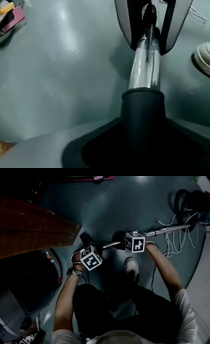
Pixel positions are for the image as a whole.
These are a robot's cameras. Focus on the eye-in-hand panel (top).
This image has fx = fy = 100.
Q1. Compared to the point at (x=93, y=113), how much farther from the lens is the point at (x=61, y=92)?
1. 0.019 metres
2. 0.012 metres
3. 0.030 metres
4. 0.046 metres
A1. 3.

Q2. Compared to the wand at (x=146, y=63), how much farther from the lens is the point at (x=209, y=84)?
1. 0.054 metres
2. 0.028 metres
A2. 1.

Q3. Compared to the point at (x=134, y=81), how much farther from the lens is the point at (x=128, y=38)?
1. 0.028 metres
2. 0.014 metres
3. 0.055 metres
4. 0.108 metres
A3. 1.

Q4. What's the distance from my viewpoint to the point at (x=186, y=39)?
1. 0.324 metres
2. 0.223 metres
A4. 2.

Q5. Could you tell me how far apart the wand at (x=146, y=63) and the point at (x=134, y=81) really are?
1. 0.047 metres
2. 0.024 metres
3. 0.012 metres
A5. 2.

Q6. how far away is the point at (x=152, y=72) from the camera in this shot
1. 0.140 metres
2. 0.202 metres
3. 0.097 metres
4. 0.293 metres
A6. 3.

